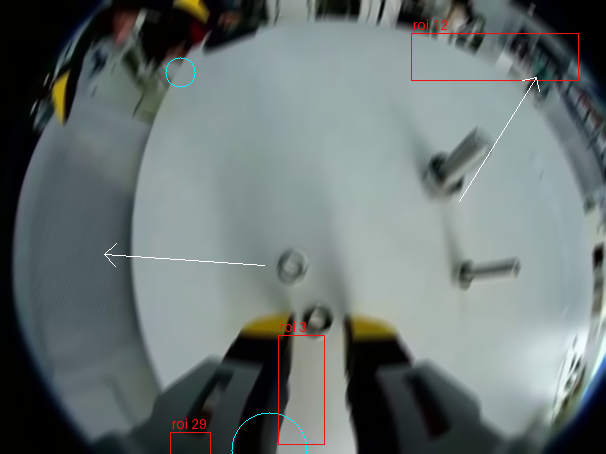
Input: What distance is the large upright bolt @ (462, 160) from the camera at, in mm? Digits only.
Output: 99
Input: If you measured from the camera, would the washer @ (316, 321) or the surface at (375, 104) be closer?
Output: washer @ (316, 321)
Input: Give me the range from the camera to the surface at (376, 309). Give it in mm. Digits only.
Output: 119
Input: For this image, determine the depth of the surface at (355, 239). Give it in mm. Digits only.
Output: 131
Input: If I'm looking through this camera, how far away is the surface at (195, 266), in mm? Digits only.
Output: 128
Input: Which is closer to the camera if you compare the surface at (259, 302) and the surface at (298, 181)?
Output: surface at (259, 302)
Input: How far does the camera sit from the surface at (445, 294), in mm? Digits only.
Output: 119
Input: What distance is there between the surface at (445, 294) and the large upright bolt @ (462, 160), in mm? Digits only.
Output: 95
